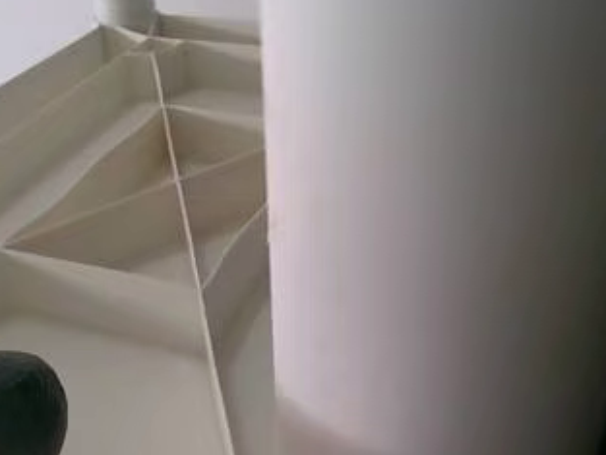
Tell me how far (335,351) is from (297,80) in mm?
23

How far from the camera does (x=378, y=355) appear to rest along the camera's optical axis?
0.212 ft

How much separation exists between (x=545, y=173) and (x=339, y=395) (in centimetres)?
2.5

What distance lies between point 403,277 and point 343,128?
0.013 m

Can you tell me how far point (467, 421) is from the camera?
66 millimetres

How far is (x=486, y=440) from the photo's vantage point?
0.217 feet

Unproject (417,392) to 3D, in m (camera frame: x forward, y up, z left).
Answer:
(0.065, -0.014, -0.009)

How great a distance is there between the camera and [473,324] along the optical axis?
0.062m

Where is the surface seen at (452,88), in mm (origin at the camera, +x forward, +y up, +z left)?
(57, 10, -10)

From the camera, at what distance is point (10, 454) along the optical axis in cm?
7.8

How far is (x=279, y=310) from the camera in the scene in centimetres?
6.9

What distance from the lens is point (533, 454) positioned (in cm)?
6.7

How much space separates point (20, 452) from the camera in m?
0.081

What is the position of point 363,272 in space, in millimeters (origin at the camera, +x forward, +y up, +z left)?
(62, -4, -5)

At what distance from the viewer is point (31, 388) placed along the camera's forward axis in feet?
0.286
